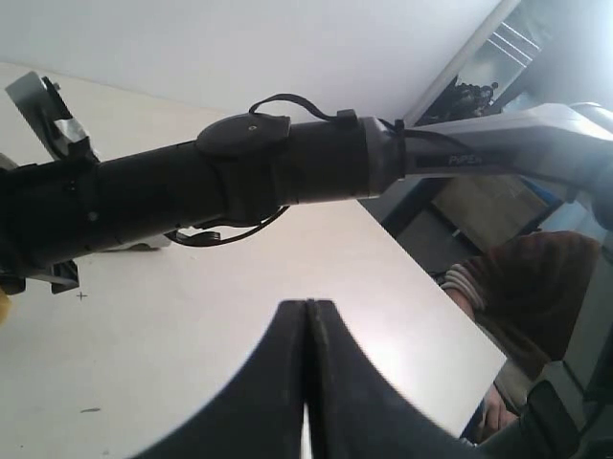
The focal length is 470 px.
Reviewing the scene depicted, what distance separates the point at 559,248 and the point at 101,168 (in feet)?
3.836

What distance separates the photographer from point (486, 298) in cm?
123.7

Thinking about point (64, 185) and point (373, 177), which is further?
point (373, 177)

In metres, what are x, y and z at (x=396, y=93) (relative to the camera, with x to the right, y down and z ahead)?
(0.263, -0.331, 1.357)

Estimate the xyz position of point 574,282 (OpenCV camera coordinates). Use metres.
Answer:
(0.640, 0.176, 1.132)

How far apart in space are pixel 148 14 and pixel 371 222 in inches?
23.21

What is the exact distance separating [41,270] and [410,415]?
0.882ft

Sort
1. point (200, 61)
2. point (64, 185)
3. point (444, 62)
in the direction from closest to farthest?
point (64, 185), point (200, 61), point (444, 62)

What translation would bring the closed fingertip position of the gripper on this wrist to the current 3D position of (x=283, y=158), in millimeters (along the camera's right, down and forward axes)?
(-14, -63, 169)

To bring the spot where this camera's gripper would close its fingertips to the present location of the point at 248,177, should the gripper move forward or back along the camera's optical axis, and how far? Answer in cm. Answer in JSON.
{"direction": "forward", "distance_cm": 16.5}

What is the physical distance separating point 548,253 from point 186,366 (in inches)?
40.76

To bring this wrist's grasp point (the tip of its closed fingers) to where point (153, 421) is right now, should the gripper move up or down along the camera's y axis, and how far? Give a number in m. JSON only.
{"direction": "down", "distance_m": 0.132}

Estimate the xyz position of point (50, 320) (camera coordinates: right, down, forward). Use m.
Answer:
(-0.201, 0.089, 0.376)

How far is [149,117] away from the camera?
751 mm

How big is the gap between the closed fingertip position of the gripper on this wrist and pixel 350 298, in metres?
0.596

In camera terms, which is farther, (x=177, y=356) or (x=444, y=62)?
(x=444, y=62)

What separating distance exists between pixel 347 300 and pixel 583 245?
30.50 inches

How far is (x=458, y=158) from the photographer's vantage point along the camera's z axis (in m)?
0.313

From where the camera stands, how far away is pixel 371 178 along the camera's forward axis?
298 mm

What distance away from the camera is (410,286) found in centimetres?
88.9

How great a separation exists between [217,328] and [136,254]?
11.4 centimetres

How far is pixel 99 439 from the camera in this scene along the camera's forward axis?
0.331 meters

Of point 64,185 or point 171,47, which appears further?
point 171,47

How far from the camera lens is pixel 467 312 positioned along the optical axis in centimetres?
117.2

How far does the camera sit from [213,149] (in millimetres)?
278

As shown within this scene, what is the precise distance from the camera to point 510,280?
3.958 feet

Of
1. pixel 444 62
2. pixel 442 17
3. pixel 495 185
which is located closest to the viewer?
pixel 442 17
